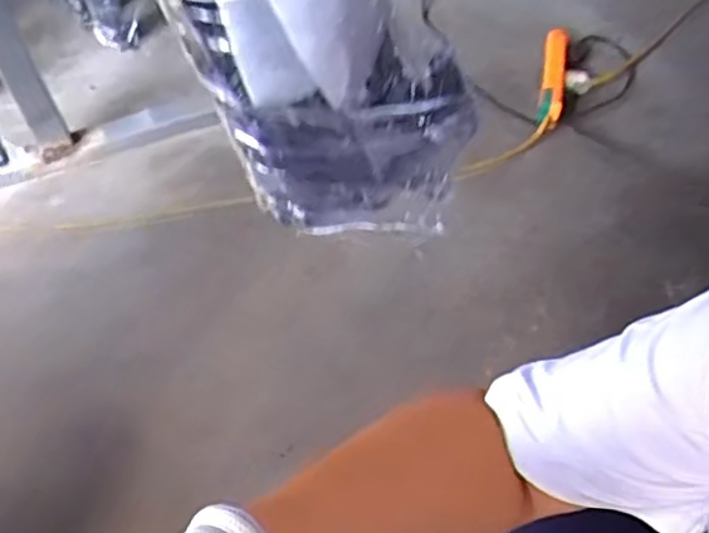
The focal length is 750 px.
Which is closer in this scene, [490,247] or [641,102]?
[490,247]

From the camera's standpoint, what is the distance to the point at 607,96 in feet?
3.860

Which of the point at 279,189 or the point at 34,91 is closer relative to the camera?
the point at 279,189

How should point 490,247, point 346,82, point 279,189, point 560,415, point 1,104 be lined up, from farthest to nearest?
point 1,104
point 490,247
point 560,415
point 279,189
point 346,82

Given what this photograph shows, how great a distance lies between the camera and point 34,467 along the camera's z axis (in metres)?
0.923

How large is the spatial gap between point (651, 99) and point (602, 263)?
0.330 meters

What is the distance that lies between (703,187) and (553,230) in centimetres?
21.2

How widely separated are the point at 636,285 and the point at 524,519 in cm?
65.6

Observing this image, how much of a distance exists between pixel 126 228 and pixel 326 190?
3.012 feet

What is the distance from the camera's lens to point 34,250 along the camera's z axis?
110.1cm

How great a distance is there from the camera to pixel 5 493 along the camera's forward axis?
0.897 metres

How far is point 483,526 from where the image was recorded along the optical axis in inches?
14.12

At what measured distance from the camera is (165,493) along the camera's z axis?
95.2cm

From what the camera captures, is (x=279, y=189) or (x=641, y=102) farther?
(x=641, y=102)

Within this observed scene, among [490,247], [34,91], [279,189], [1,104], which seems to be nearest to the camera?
[279,189]

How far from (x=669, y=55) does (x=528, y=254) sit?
1.497 ft

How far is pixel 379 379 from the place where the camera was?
1027 mm

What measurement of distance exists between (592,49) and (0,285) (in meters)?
0.981

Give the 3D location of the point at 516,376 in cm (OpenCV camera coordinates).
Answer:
(8.0, 5.4, 37.1)

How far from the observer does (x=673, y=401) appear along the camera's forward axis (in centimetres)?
29.3

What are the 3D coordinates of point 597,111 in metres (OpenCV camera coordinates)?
(0.372, -0.237, 1.150)

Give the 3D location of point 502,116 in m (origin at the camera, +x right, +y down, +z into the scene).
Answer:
(0.230, -0.234, 1.171)

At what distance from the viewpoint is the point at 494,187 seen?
1069 millimetres
